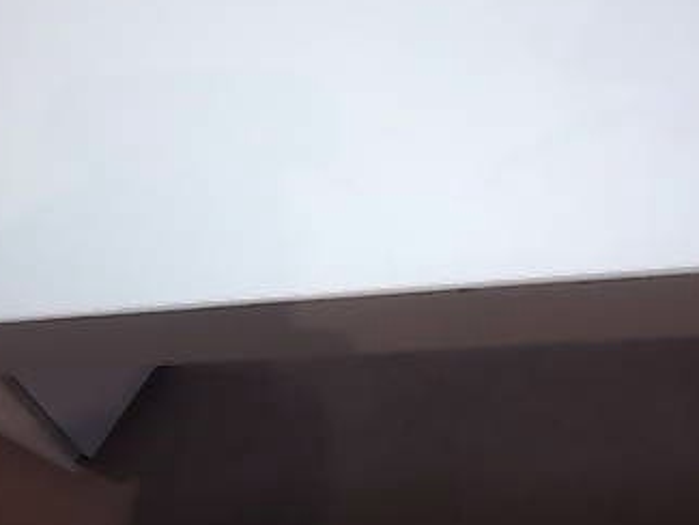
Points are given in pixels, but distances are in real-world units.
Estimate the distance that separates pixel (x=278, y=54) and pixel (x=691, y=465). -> That's roughly 31.8 inches.
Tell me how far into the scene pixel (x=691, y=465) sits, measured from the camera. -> Pixel (x=691, y=465) sits about 38.3 inches away.
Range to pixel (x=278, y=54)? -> Looks like 11.3 inches.
